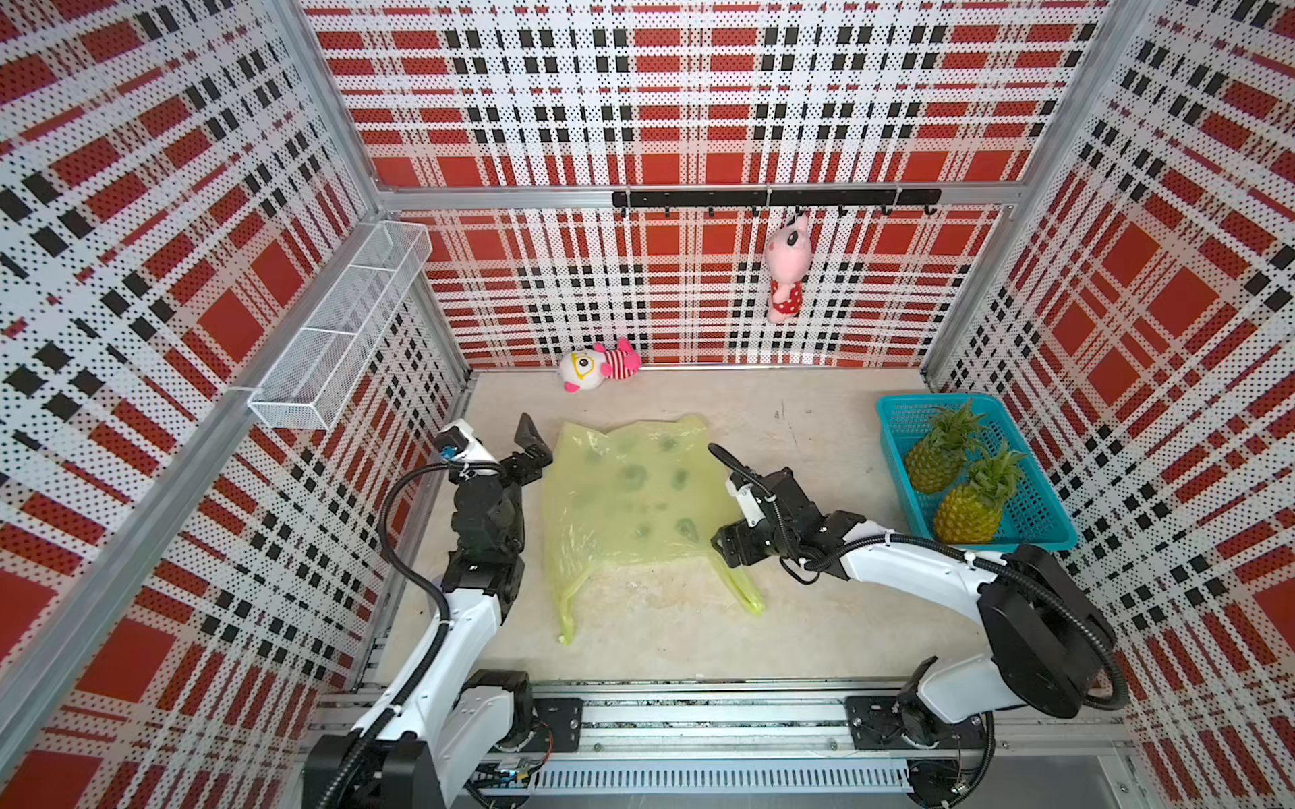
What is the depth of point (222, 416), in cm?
59.3
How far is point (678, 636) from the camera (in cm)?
84.3
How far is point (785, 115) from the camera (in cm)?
82.5
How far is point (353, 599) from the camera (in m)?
0.861
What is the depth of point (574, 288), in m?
1.108
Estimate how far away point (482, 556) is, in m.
0.626
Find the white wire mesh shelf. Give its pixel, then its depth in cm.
(307, 383), 70.2 cm
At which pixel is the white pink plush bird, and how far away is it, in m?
(581, 370), 1.142 m
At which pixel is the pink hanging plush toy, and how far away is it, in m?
(786, 252), 0.923 m
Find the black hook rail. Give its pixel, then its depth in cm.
(709, 201), 89.9 cm
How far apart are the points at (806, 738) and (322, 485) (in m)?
0.851
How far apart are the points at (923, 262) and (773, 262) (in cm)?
36.4
